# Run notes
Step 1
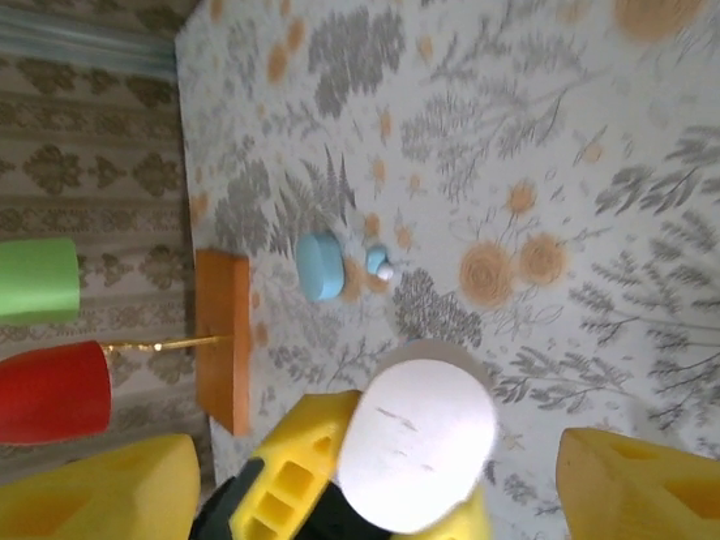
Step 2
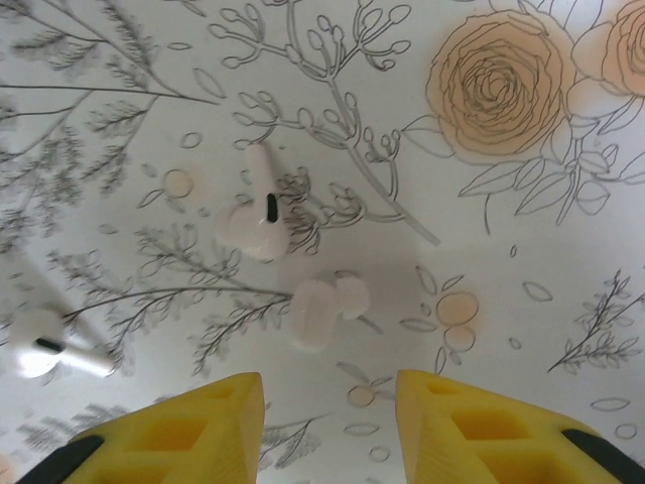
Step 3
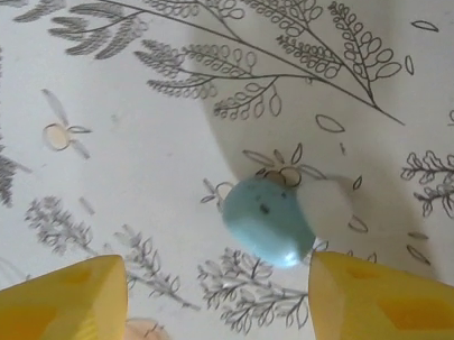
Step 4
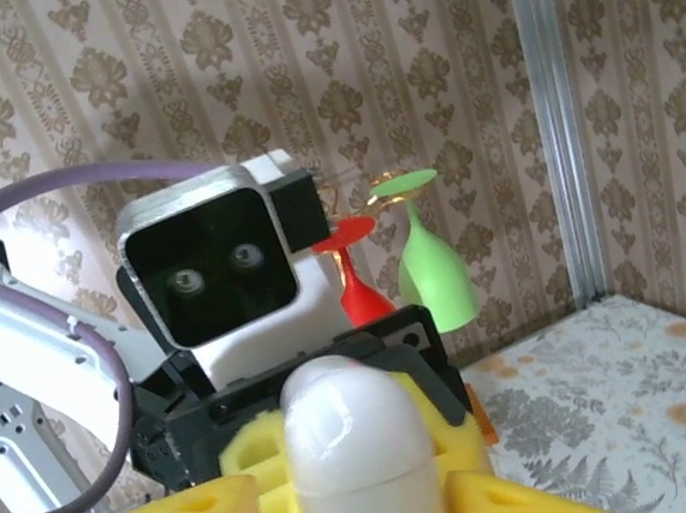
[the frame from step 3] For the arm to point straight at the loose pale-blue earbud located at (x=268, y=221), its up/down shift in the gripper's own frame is 8 millimetres up.
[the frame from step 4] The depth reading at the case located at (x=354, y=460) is 76 millimetres.
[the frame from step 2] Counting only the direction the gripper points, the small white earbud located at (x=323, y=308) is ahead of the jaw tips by 34 millimetres.
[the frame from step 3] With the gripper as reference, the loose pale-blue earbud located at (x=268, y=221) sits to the right.
